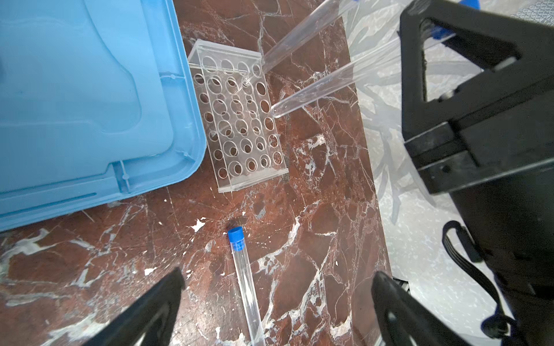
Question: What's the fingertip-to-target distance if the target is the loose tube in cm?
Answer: 13.0 centimetres.

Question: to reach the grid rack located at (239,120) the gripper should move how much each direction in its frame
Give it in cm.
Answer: Left 3.9 centimetres, up 3.6 centimetres, forward 17.1 centimetres.

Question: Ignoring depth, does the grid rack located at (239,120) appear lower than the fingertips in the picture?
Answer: No.

